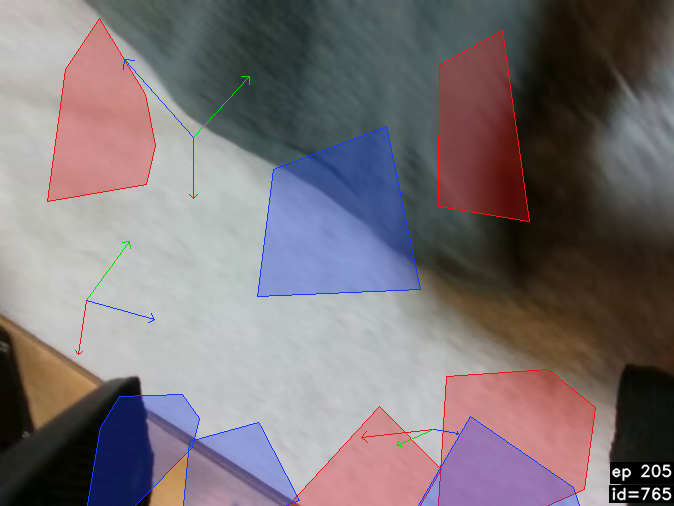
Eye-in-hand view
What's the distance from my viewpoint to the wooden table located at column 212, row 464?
~262 mm
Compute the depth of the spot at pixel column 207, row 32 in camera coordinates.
~175 mm
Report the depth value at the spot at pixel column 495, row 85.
~126 mm
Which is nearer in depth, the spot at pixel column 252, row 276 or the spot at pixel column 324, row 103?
The spot at pixel column 324, row 103
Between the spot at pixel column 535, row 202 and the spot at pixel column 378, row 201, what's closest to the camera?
The spot at pixel column 535, row 202
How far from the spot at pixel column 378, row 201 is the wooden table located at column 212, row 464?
~157 mm
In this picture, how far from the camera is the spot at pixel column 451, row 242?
~146 mm
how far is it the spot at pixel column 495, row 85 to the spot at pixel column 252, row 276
~109 mm
